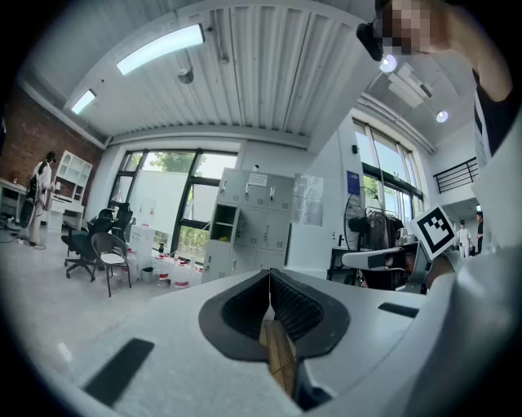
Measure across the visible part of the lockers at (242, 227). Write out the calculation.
Real span ~ 89.8 cm
Edge pixels: (211, 223), (288, 233)
Apparent span = sqrt((288 - 211)**2 + (233 - 223)**2) = 78 px
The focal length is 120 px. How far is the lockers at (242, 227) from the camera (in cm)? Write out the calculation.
Distance from the camera = focal length * real span / apparent span = 120 * 89.8 / 78 = 138.2 cm
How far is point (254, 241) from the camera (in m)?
1.318
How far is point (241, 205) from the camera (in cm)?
138.4
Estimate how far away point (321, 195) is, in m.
1.532
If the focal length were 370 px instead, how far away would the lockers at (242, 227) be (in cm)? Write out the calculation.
Distance from the camera = focal length * real span / apparent span = 370 * 89.8 / 78 = 426.0 cm
